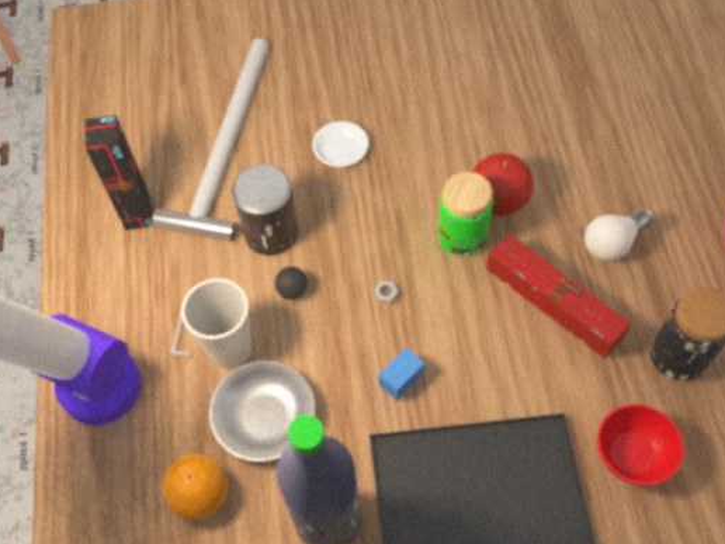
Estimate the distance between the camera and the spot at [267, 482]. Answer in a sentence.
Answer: The image puts the spot at [267, 482] at a depth of 105.1 centimetres.
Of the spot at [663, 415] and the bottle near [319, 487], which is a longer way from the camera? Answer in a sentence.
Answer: Out of the spot at [663, 415] and the bottle near [319, 487], the one further from the camera is the spot at [663, 415].
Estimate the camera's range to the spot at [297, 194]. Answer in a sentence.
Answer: The camera sees the spot at [297, 194] at a depth of 124.7 centimetres.
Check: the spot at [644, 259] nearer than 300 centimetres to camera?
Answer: yes
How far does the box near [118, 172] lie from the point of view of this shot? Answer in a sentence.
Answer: Measured from the camera, the box near [118, 172] is 111.5 centimetres away.
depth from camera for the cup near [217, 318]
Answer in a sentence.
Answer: The cup near [217, 318] sits 111.6 centimetres from the camera.
